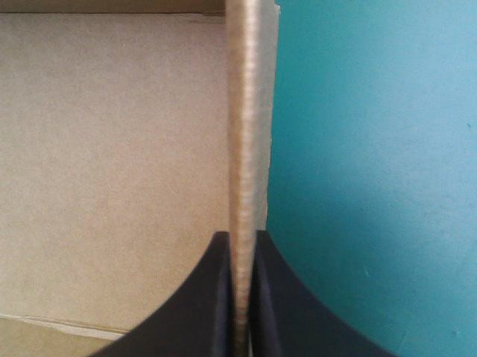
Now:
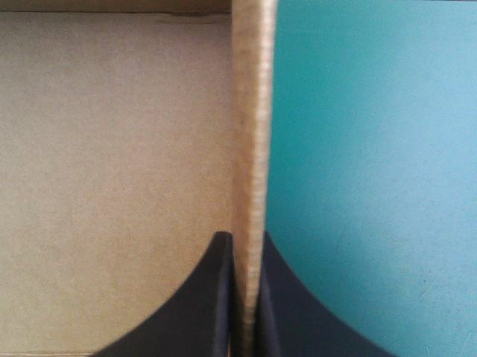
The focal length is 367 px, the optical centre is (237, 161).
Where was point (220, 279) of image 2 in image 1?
on the gripper
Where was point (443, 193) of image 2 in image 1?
[379, 126]
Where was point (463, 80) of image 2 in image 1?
[398, 13]
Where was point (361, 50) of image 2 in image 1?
out of view
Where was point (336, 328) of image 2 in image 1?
on the gripper
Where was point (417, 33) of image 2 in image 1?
out of view
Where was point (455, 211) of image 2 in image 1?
[389, 141]
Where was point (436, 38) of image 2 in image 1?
out of view
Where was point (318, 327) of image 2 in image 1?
on the gripper
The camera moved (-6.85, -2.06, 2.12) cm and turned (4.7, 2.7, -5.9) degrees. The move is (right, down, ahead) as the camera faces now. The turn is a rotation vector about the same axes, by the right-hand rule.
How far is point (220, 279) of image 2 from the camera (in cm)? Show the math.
Same point in image 1: it moves with the camera, so can't triangulate
Estimated depth ≈ 8.8 cm
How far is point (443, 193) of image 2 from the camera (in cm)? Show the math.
Same point in image 1: (379, 126)
Lens distortion: small
With the camera's turn undone = (379, 126) rotated by (-4.7, -2.7, 5.9) degrees = (360, 170)
Disparity in x = 360 − 443 = -83 px
Pixels from centre = 360 − 237 = 123 px
Depth = (focal length × move right − pixels from centre × move ahead) / disparity = (367 × (-6.85) − 123 × 2.12) / (-83) = (-2513.95 − 260.76) / (-83) = -2774.71 / (-83) = 33.4 cm
